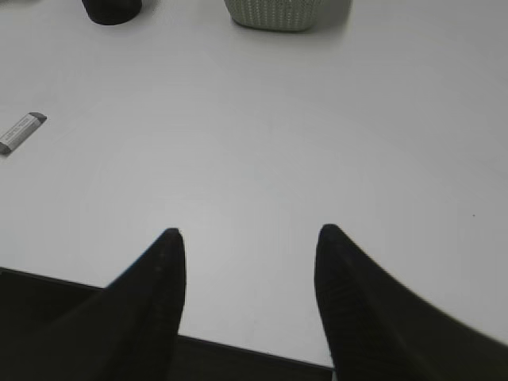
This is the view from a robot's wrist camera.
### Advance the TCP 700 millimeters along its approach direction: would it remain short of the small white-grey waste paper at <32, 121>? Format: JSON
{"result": false}

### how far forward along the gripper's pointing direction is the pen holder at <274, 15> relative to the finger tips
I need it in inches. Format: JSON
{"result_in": 16.9}

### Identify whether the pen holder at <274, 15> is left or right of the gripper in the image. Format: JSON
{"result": "right"}

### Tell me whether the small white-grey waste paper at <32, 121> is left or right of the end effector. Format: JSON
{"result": "left"}

